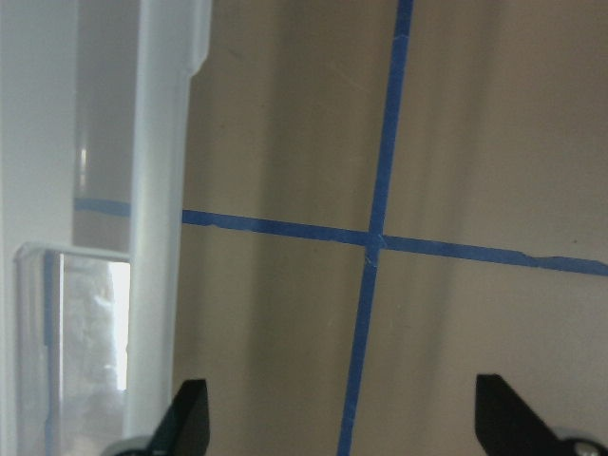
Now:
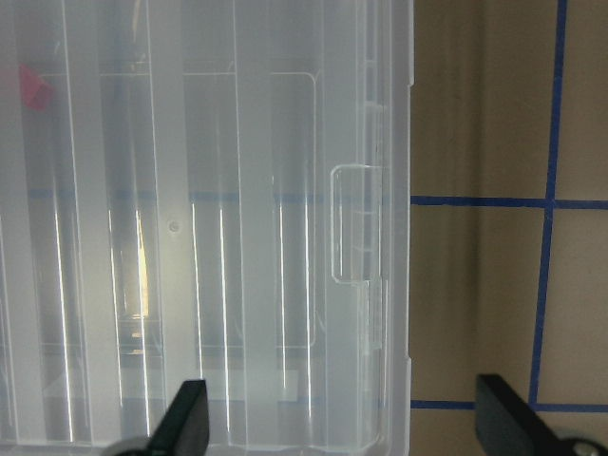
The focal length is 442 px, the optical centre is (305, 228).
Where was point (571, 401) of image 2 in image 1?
out of view
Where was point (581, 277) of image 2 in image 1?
[416, 353]
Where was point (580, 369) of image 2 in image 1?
out of view
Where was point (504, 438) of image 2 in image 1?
on the gripper
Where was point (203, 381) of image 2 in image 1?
on the gripper
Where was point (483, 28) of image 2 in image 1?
out of view
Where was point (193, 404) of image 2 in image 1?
on the gripper
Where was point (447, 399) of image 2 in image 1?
out of view
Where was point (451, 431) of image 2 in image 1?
out of view
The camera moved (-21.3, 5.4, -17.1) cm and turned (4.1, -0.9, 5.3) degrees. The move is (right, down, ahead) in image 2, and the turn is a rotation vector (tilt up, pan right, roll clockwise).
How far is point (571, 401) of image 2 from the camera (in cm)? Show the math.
In image 1: out of view, so can't triangulate
Depth by eye ≈ 51.2 cm
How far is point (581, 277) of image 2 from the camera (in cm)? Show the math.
In image 1: (416, 353)
Lens distortion: small
With the camera's turn undone = (416, 353) rotated by (-4.1, 0.9, -5.3) degrees = (439, 377)
Disparity in x = 439 - 581 = -142 px
Pixels from centre = 439 - 305 = 134 px
Depth = (focal length * move right - pixels from centre * move ahead) / disparity = (442 * (-21.3) - 134 * (-17.1)) / (-142) = (-9414.6 - (-2291.4)) / (-142) = -7123.2 / (-142) = 50.2 cm
